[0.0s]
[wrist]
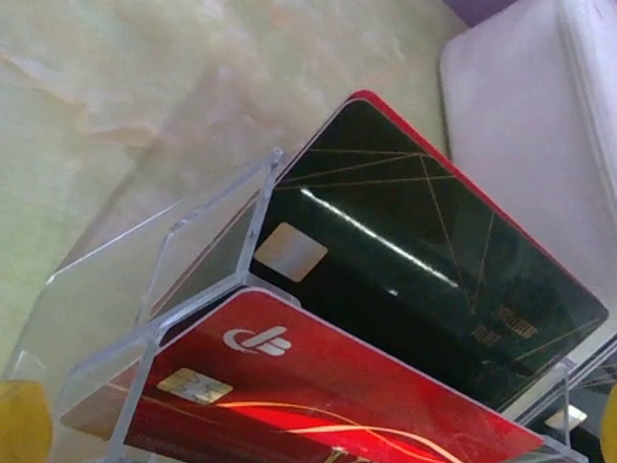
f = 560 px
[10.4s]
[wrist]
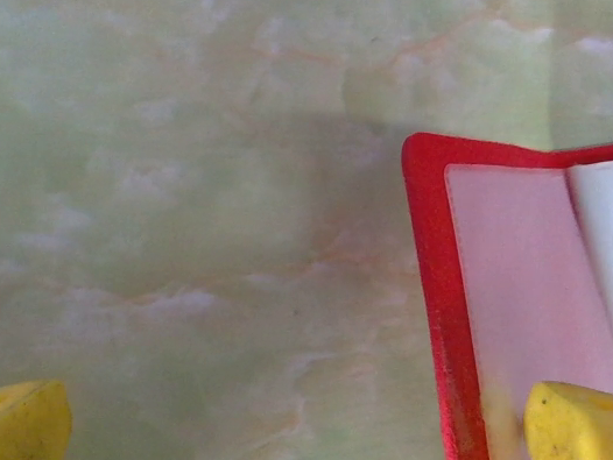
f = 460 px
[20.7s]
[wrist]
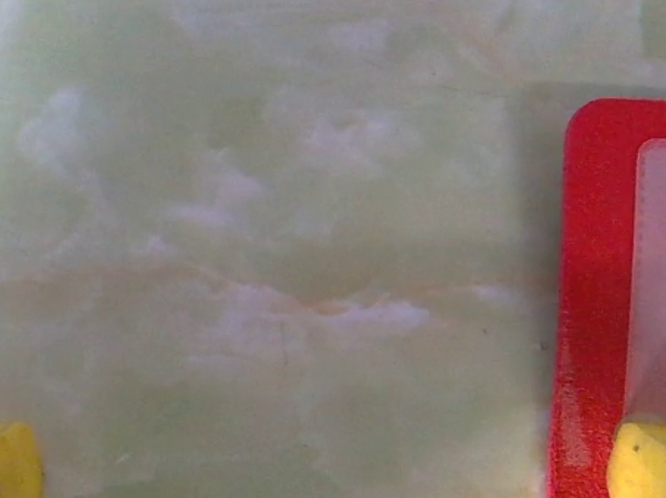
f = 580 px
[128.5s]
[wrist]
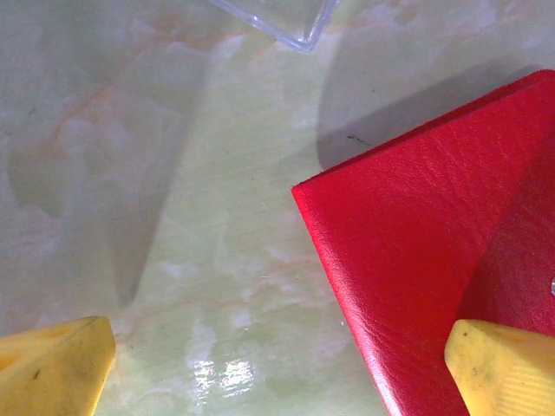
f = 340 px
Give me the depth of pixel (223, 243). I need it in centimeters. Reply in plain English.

Somewhere near 9.8 cm.

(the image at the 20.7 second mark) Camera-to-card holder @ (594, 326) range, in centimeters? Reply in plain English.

The card holder @ (594, 326) sits about 9.5 cm away.

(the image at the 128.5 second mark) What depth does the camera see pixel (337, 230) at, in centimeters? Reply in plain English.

Roughly 8.7 cm.

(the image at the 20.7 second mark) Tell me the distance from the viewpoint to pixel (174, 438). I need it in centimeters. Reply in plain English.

Looks like 9.6 cm.

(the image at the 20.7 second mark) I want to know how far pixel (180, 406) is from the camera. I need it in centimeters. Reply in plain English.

9.6 cm or so.

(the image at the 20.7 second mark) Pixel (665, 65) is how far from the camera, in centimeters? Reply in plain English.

I'd estimate 10.3 cm.

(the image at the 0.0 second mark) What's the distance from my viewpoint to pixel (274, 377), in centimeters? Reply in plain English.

I'd say 9.8 cm.

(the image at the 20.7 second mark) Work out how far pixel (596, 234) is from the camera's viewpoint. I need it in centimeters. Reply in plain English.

It's about 9.4 cm away.

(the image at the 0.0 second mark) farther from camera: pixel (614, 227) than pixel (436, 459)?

yes

